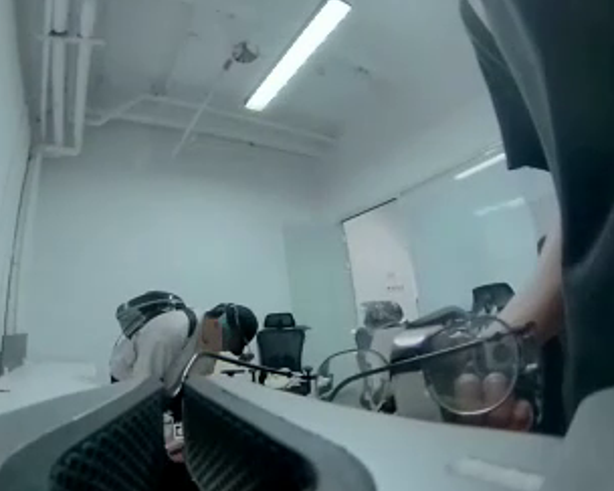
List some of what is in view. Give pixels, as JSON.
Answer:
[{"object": "lenses", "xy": [475, 370]}]

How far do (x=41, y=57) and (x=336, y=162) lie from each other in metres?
3.31

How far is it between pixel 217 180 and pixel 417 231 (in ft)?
6.97

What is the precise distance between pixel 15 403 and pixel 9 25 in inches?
72.01

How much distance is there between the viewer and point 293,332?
2707 mm

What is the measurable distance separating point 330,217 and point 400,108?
1.49 metres

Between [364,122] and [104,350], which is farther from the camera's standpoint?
[364,122]

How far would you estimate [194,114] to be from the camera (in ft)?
8.88

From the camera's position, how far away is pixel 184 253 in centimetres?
270.6

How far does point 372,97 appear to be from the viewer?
3343mm

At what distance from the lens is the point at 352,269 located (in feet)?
12.42

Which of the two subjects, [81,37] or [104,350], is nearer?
[81,37]

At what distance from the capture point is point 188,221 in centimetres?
279.2

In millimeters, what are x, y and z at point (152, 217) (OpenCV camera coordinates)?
(-1389, -265, 2540)

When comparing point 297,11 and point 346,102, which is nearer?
point 297,11

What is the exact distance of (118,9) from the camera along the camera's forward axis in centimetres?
149.7

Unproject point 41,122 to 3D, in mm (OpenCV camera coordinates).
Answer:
(-1861, -954, 1552)

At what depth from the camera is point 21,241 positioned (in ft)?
5.11
